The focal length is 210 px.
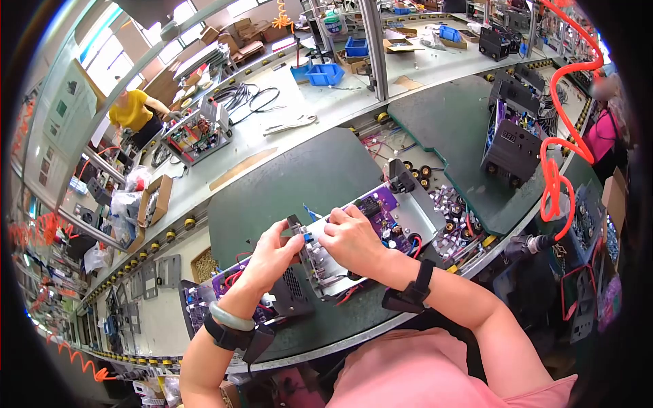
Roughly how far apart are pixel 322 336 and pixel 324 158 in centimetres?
51.3

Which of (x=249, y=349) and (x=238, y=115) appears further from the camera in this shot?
(x=238, y=115)

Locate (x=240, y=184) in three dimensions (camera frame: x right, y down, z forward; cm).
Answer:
(-29.8, -5.2, 70.2)

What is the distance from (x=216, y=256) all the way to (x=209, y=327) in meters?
0.42

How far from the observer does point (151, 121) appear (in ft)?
4.70

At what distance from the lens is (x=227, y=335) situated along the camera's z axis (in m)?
0.21

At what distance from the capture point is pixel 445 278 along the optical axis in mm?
249

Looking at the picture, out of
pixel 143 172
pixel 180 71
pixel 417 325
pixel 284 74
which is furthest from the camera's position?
pixel 180 71

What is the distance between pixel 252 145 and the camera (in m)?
0.79

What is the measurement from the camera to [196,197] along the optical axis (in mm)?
756

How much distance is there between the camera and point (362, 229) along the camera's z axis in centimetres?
30.3

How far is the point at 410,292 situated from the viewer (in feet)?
0.84

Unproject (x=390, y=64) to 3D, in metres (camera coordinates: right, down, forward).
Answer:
(0.332, -0.673, 0.848)

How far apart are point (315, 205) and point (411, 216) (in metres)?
0.29

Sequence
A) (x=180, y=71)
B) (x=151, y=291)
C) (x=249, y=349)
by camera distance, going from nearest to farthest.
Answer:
1. (x=249, y=349)
2. (x=151, y=291)
3. (x=180, y=71)

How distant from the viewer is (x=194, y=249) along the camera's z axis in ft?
2.50

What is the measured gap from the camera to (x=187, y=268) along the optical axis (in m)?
0.70

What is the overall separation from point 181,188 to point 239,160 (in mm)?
358

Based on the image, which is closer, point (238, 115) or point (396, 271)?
point (396, 271)

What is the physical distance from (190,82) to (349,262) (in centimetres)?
213.8

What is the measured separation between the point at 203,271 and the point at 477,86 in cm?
136.0

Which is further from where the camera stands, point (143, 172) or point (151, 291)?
point (143, 172)

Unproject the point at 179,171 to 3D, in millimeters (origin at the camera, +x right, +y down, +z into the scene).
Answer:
(-738, -140, 874)
